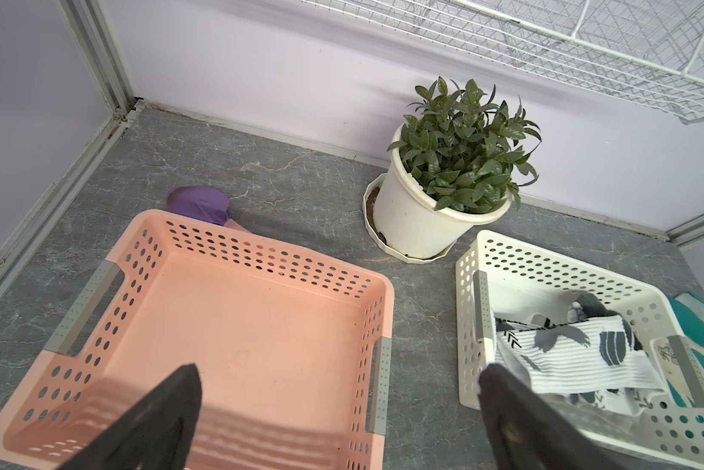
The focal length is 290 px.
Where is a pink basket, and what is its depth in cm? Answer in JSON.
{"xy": [258, 242], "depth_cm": 33.6}
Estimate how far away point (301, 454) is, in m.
0.303
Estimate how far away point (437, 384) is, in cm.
37.1
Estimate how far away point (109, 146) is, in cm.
45.5
